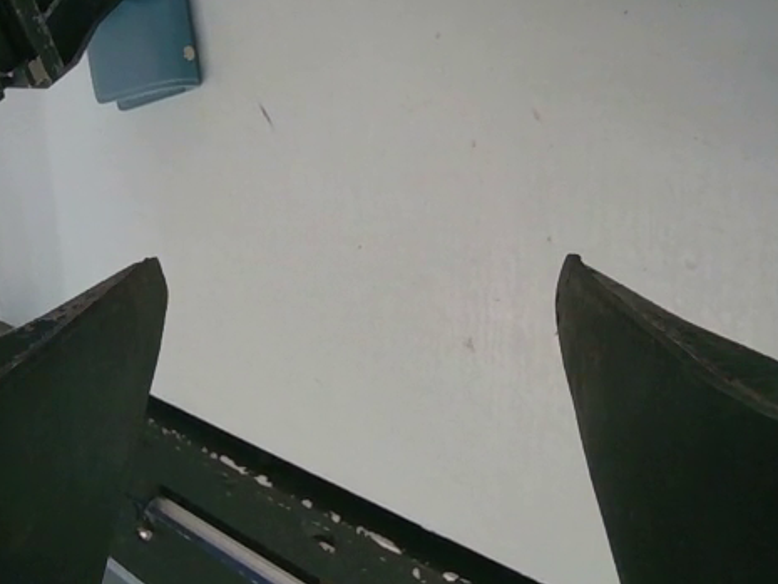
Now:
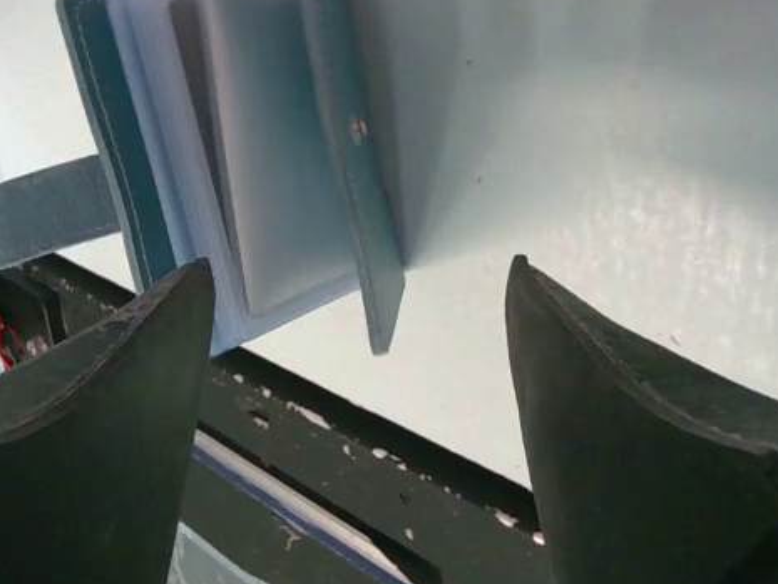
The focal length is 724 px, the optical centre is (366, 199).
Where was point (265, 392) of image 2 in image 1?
[334, 517]
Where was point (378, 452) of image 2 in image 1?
[449, 576]
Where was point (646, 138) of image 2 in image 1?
[701, 306]
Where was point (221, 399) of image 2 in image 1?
[287, 524]
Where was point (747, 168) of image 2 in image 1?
out of view
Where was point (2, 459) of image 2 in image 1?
on the gripper
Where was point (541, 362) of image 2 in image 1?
on the gripper
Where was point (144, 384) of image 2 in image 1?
on the gripper
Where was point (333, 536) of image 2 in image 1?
out of view
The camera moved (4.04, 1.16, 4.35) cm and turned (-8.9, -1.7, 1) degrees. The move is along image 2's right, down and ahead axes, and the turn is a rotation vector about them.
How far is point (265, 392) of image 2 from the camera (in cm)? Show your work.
Same point in image 1: (334, 517)
Lens distortion: small
With the camera's turn undone = (334, 517) rotated by (8.9, 1.7, -1) degrees = (361, 391)
Disparity in x = 361 - 265 = 96 px
Pixels from centre = 361 - 366 = -5 px
Depth = (focal length * move right - pixels from centre * move ahead) / disparity = (724 * 4.04 - (-5) * 4.35) / 96 = (2924.96 - (-21.75)) / 96 = 2946.71 / 96 = 30.7 cm
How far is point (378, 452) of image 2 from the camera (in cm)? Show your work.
Same point in image 1: (449, 576)
Lens distortion: small
With the camera's turn undone = (449, 576) rotated by (8.9, 1.7, -1) degrees = (470, 442)
Disparity in x = 470 - 378 = 92 px
Pixels from centre = 470 - 366 = 104 px
Depth = (focal length * move right - pixels from centre * move ahead) / disparity = (724 * 4.04 - 104 * 4.35) / 92 = (2924.96 - 452.4) / 92 = 2472.56 / 92 = 26.9 cm
